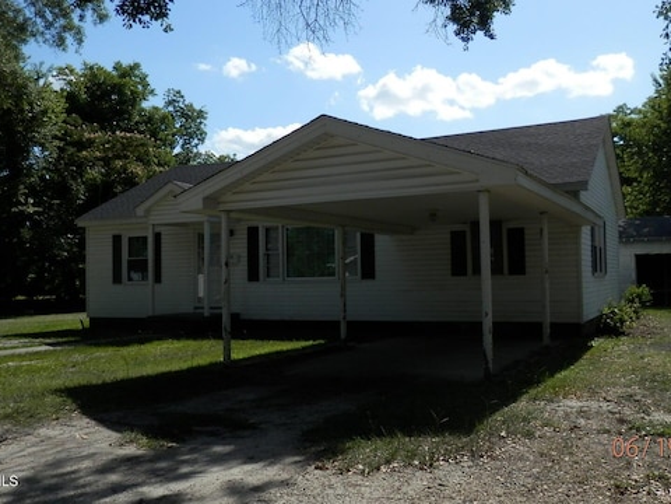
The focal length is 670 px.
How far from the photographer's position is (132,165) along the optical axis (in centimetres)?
3415

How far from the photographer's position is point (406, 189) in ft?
27.5

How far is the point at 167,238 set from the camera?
60.0 feet

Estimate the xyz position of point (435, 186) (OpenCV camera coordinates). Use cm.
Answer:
(124, -80, 820)

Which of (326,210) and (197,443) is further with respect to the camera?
(326,210)

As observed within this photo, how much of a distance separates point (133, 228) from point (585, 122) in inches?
482

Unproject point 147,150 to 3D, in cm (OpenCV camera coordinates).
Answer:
(-1005, -542, 3599)

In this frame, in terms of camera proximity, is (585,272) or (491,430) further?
(585,272)

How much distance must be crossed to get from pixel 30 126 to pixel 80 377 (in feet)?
80.8

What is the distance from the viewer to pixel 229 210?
10.0 meters

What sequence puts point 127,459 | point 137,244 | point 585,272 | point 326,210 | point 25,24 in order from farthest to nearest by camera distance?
point 137,244, point 25,24, point 585,272, point 326,210, point 127,459

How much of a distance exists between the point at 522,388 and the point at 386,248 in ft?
25.7

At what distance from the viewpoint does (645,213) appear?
33915 millimetres

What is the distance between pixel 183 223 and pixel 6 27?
19.6 feet

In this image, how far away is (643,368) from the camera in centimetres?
895

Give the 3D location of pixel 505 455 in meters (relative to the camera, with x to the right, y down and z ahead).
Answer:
(1.30, 1.56, 5.05)

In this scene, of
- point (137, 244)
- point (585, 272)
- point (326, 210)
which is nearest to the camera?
point (326, 210)

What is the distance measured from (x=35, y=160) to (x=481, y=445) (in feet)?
99.6

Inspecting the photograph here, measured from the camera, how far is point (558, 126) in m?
15.7

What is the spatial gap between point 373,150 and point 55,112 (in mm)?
27456

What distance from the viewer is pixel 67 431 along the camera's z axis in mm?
6533

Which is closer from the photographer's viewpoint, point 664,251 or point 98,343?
point 98,343

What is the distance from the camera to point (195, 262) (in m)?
17.9
